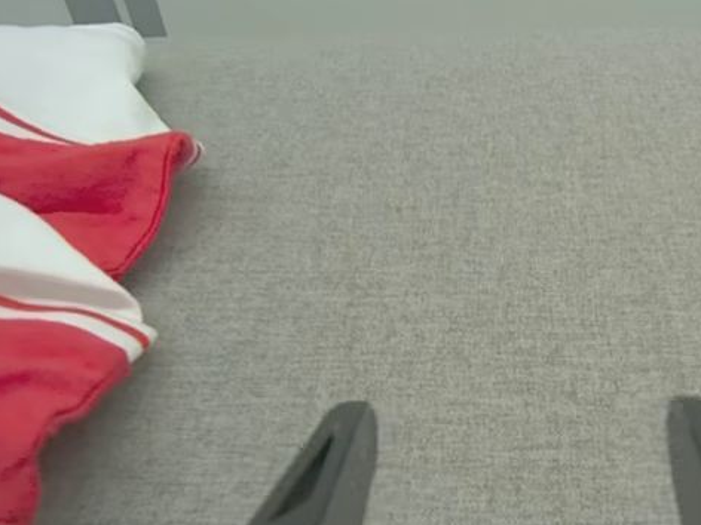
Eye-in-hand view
Comparing how far pixel column 532, row 466 and pixel column 480, row 149 are from the camera, the farther is pixel column 480, row 149.
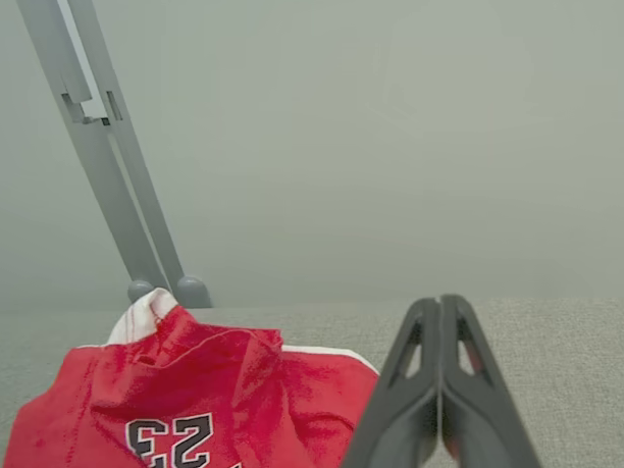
Comparing how far pixel column 594, row 412 and pixel column 598, row 17 are from the camera, the farther is pixel column 598, row 17.
